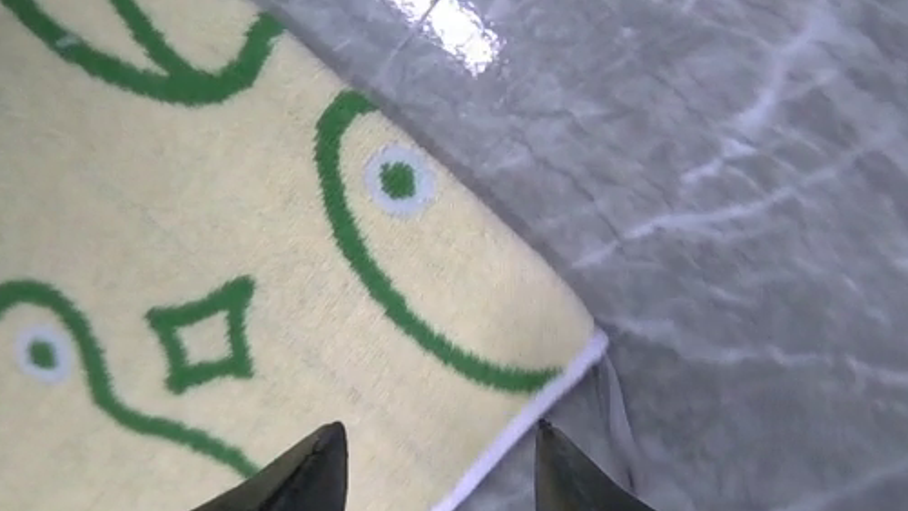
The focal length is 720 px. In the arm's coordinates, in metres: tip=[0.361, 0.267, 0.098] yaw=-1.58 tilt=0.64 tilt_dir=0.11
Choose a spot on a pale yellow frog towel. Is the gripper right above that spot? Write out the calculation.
Pale yellow frog towel: pixel (160, 255)
Spot straight below the gripper: (469, 352)
Gap right in the picture ≈ -0.096 m
Gap up in the picture ≈ 0.029 m
Picture right, in the arm's axes = (cos(yaw), sin(yaw)) = (cos(-1.58), sin(-1.58)) = (-0.009, -1.000)
Picture up, in the arm's axes = (-sin(yaw), cos(yaw)) = (1.000, -0.009)
Move = gap right × picture right + gap up × picture up = -0.096 × (-0.009, -1.000) + 0.029 × (1.000, -0.009) = (0.030, 0.096) m
Target = tip + move = (0.361, 0.267) + (0.030, 0.096) = (0.391, 0.363) m
Distance to move = √(0.030² + 0.096²) = 0.101 m
Lined up (within 0.02 m)? 0.101 ≥ 0.02, so no
